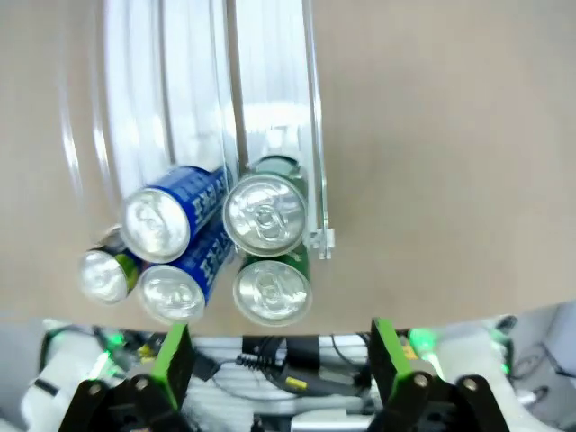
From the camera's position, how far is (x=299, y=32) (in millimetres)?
272

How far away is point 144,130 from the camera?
311mm

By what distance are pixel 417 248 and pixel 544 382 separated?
232.9cm

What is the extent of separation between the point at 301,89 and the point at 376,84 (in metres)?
0.07

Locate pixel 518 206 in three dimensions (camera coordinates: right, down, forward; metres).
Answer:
(0.274, -0.021, 0.321)

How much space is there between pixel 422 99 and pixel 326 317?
0.27 meters

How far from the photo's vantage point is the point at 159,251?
20.4 centimetres

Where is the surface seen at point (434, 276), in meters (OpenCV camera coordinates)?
(0.173, 0.062, 0.360)

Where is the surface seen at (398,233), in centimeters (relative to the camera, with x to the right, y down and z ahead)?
(11.9, 1.0, 34.3)

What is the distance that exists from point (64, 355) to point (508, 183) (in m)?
0.83

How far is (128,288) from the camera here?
0.794 ft

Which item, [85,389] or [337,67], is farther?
[337,67]

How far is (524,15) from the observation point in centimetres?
24.1

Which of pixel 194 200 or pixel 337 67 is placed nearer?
pixel 194 200

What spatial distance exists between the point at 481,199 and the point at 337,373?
427mm

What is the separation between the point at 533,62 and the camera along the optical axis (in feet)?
0.85

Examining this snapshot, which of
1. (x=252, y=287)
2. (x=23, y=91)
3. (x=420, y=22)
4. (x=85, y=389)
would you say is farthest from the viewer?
(x=23, y=91)

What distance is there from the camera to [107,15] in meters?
0.27

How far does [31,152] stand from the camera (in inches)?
13.05

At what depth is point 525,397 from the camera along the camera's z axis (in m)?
0.55

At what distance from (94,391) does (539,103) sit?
443 mm

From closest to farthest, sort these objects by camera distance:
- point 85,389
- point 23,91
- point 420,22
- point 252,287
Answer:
1. point 85,389
2. point 252,287
3. point 420,22
4. point 23,91

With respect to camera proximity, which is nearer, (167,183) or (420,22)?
(167,183)
